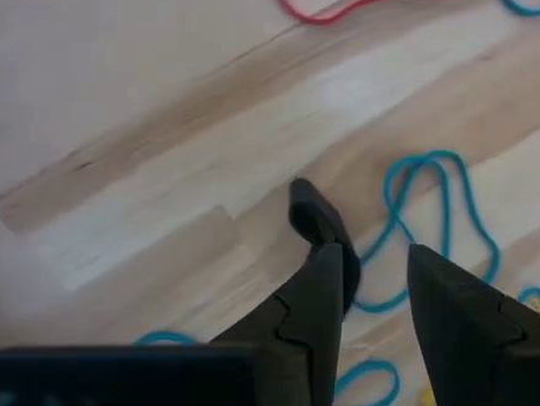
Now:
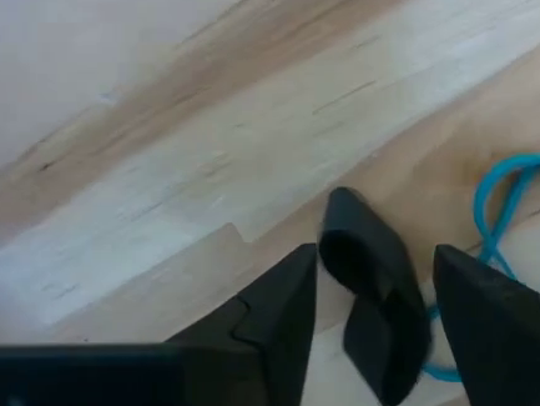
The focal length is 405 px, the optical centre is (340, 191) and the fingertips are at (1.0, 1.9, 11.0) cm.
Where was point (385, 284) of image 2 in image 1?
[330, 239]
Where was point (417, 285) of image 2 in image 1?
[351, 243]
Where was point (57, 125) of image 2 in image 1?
[98, 135]
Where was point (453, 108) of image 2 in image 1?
[367, 128]
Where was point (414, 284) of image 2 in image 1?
[349, 242]
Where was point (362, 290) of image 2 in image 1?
[314, 241]
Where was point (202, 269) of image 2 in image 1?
[198, 238]
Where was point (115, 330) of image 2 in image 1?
[127, 290]
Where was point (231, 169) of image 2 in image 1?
[222, 167]
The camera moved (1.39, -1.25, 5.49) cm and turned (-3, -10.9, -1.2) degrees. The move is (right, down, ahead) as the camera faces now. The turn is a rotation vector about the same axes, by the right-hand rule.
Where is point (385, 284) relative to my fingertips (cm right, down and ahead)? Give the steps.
Same point in image 1: (330, 239)
Lens distortion: small
With the camera's turn undone = (330, 239) rotated by (3, 10.9, 1.2) degrees = (407, 219)
Disparity in y = 219 - 284 = -65 px
Pixels from centre = 219 - 191 = 28 px
Depth = (focal length * move down - pixels from centre * move ahead) / disparity = (405 * (-1.25) - 28 * 5.49) / (-65) = (-506.25 - 153.72) / (-65) = -659.97 / (-65) = 10.2 cm
Right of the camera = (x - centre x) * depth / focal length = (385 - 340) * 10.2 / 405 = 1.1 cm
Down from the camera = (y - centre y) * depth / focal length = (284 - 191) * 10.2 / 405 = 2.3 cm
From the fingertips = (right, down, depth) - fingertips = (1.1, 2.3, 10.2) - (1.0, 1.9, 11.0) = (0.1, 0.4, -0.8) cm
Between the fingers? yes
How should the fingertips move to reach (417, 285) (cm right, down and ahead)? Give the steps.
Same point in image 1: (351, 243)
Lens distortion: small
With the camera's turn undone = (351, 243) rotated by (3, 10.9, 1.2) degrees = (428, 224)
Disparity in y = 224 - 285 = -61 px
Pixels from centre = 224 - 191 = 33 px
Depth = (focal length * move down - pixels from centre * move ahead) / disparity = (405 * (-1.25) - 33 * 5.49) / (-61) = (-506.25 - 181.17) / (-61) = -687.42 / (-61) = 11.3 cm
Right of the camera = (x - centre x) * depth / focal length = (417 - 340) * 11.3 / 405 = 2.1 cm
Down from the camera = (y - centre y) * depth / focal length = (285 - 191) * 11.3 / 405 = 2.6 cm
From the fingertips = (right, down, depth) - fingertips = (2.1, 2.6, 11.3) - (1.0, 1.9, 11.0) = (1.1, 0.7, 0.3) cm
Between the fingers? yes
